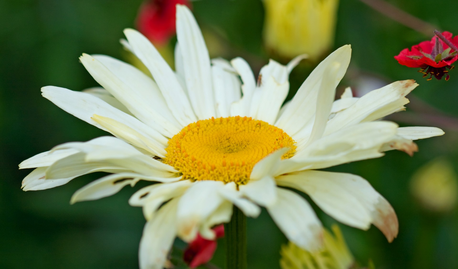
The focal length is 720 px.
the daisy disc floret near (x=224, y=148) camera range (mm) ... 151
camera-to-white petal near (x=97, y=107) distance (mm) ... 150
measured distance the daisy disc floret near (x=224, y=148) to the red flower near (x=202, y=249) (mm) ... 22
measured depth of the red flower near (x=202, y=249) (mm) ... 151
